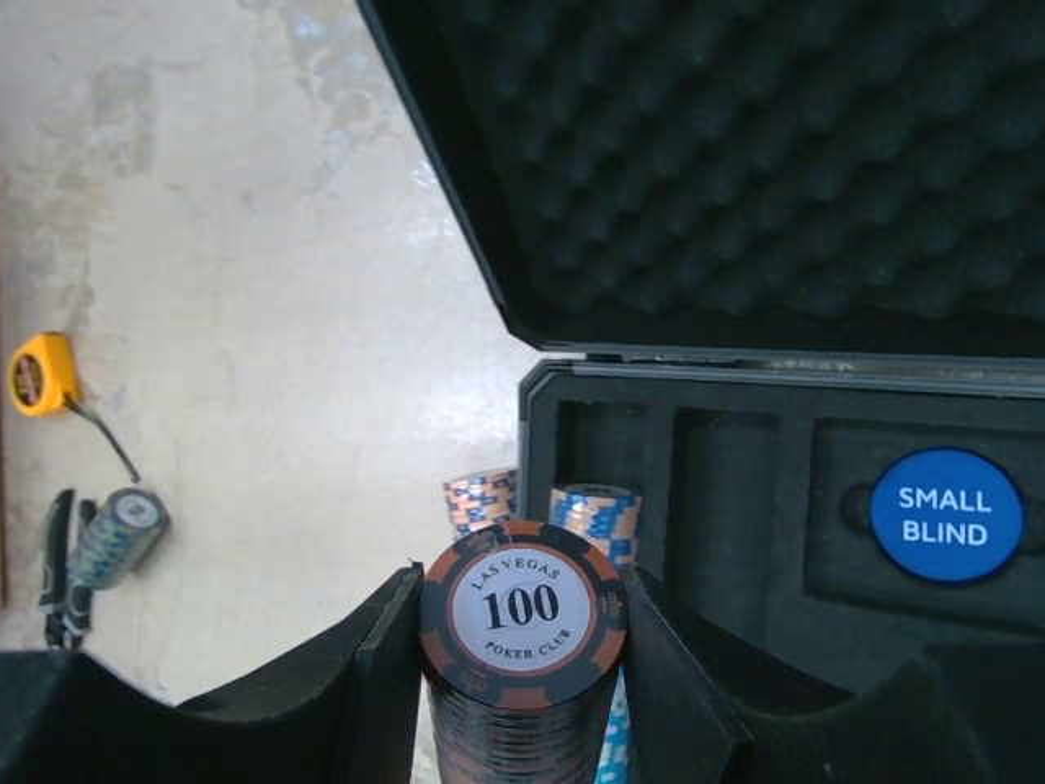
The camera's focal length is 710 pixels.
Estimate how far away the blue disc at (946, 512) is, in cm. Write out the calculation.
Real span: about 4.9 cm
Endpoints: (936, 580), (957, 450)
Span in pixels = sqrt((957 - 936)^2 + (580 - 450)^2) = 132 px
Depth = focal length * real span / span in pixels = 710 * 4.9 / 132 = 26.4 cm
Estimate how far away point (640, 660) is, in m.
0.099
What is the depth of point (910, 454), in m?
0.260
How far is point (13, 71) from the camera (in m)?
0.557
